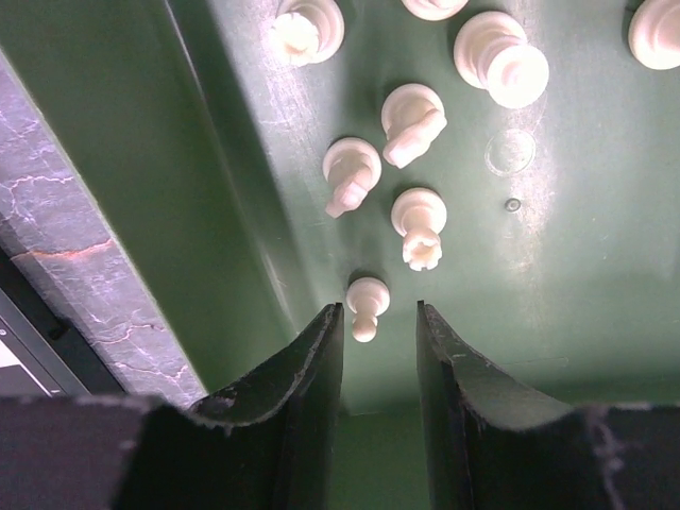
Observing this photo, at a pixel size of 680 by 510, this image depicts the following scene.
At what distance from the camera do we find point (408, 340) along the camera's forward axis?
182 mm

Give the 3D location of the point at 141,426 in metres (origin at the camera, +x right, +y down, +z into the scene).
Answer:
(-0.014, 0.012, 0.034)

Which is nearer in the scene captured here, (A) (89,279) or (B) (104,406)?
(B) (104,406)

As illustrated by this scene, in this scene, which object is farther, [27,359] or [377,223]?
[27,359]

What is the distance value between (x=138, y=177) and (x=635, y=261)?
15.7 centimetres

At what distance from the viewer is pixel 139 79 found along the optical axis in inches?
4.41

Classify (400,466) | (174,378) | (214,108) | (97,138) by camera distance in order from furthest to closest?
(174,378), (400,466), (214,108), (97,138)

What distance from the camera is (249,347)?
14.7cm

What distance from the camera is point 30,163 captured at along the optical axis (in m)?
0.158

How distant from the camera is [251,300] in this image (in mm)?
156

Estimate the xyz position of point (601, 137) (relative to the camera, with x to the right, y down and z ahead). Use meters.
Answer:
(0.079, -0.035, 0.131)

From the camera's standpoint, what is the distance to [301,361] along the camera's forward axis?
0.095 metres

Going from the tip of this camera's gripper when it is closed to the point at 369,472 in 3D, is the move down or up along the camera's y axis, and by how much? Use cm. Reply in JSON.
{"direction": "down", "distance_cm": 6.9}

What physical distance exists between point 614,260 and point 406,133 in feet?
0.318

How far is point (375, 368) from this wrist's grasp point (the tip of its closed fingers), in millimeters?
52

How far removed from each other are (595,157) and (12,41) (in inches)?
5.62

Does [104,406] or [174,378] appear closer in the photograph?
[104,406]

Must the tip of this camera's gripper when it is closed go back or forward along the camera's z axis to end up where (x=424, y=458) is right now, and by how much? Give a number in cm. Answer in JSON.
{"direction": "forward", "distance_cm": 3.4}

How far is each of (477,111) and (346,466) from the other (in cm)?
14.6

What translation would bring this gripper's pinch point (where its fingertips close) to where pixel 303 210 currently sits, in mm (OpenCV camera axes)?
(-25, -34, 7)

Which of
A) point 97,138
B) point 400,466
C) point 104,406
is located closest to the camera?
point 104,406

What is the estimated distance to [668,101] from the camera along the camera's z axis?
123 mm

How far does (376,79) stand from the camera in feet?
0.425

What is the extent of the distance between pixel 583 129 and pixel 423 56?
0.173 ft

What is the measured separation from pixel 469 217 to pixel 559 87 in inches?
1.87

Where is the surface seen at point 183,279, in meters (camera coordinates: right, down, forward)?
(-0.038, 0.006, 0.116)

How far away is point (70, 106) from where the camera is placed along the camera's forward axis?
8.9cm
